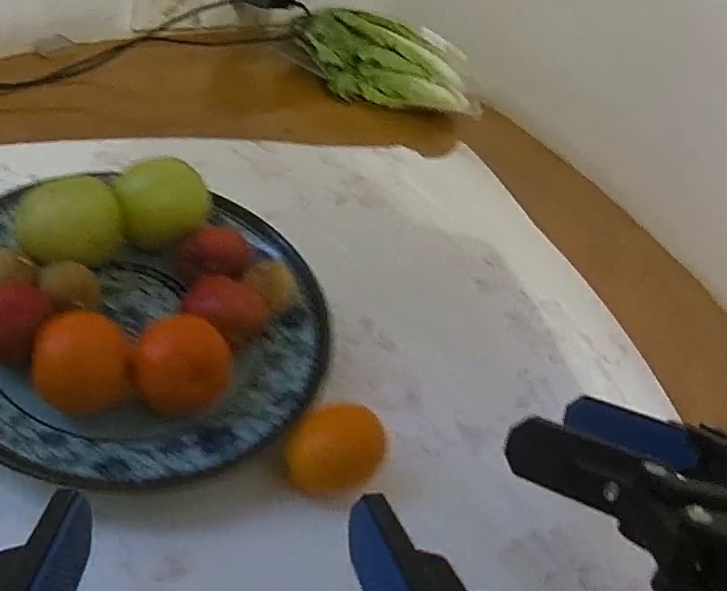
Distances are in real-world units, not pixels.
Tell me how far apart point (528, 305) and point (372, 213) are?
11.7cm

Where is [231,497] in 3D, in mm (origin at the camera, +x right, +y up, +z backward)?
(-44, -70, -171)

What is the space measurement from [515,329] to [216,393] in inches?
7.88

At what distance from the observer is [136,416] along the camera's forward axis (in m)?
0.17

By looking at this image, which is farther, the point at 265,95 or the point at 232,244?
the point at 265,95

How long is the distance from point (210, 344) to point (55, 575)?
10.7cm

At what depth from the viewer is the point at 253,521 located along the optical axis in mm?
167

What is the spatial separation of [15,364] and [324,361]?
11.9cm

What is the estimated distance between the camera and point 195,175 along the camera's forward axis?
0.736 ft

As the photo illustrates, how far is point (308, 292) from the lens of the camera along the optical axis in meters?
0.24

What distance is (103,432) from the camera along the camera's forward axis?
16.2 centimetres

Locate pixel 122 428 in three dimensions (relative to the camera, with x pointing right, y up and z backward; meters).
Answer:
(-0.083, -0.046, -0.166)

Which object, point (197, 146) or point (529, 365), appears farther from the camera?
point (197, 146)

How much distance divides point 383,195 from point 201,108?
16.2 centimetres

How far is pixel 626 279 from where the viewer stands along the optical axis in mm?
477

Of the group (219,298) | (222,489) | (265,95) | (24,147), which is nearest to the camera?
(222,489)

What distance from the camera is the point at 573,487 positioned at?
0.14 metres

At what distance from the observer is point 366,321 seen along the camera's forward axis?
0.27m

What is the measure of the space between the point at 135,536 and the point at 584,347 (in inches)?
11.43

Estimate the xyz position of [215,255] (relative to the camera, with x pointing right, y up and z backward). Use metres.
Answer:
(-0.061, 0.017, -0.215)

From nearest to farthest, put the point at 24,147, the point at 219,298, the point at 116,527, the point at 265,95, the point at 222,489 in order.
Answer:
the point at 116,527
the point at 222,489
the point at 219,298
the point at 24,147
the point at 265,95

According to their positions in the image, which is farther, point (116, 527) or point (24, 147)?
point (24, 147)

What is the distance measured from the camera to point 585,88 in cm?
62.9
